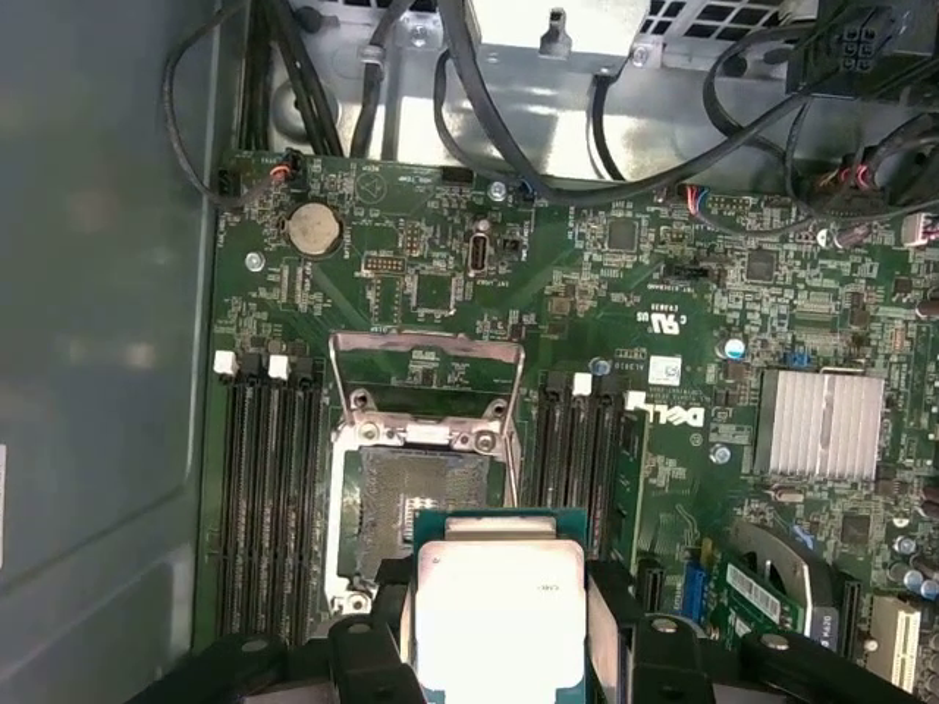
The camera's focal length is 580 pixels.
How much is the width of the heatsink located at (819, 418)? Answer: 0.047 m
